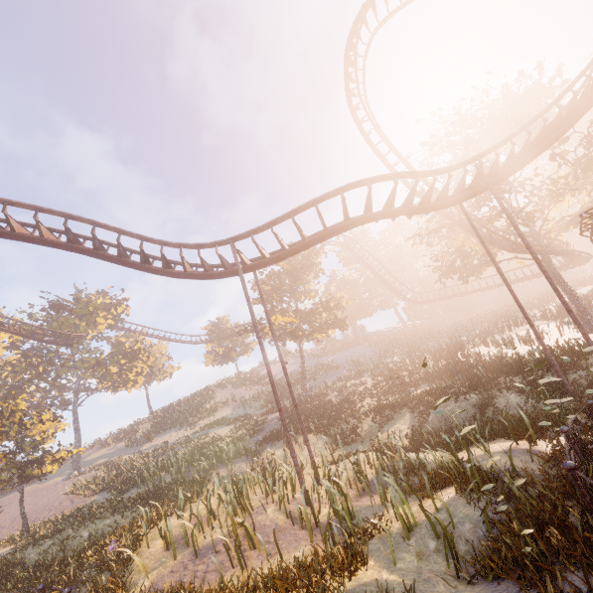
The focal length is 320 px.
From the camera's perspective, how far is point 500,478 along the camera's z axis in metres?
6.82

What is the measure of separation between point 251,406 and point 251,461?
1944 cm

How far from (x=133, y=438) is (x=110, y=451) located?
2976 mm

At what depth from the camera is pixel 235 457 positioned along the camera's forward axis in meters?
19.5

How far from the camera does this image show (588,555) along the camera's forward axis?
3.77 metres

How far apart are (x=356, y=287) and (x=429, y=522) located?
6241 centimetres

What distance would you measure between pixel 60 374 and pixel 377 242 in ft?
199

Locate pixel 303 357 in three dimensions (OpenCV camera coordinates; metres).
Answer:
(0.76, 6.28, 32.78)

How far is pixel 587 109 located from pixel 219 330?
51.7m

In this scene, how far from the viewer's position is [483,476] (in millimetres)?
7270

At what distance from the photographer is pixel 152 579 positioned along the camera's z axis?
797 cm

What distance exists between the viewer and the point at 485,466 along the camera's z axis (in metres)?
8.22

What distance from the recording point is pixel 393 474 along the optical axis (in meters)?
10.1

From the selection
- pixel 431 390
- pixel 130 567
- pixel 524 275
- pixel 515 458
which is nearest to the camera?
pixel 515 458

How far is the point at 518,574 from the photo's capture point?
4.21 meters

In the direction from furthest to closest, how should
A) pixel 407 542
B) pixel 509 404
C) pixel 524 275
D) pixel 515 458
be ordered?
pixel 524 275, pixel 509 404, pixel 515 458, pixel 407 542

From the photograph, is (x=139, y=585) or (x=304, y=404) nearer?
(x=139, y=585)

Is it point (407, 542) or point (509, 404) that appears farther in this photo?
point (509, 404)

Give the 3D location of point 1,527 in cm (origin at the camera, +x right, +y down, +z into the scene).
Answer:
(-1943, 1528, 2127)

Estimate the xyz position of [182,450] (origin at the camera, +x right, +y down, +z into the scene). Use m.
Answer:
(-9.66, 13.09, 27.09)

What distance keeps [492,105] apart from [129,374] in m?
44.0

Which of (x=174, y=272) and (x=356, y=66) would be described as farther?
(x=356, y=66)

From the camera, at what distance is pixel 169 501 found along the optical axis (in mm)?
15200
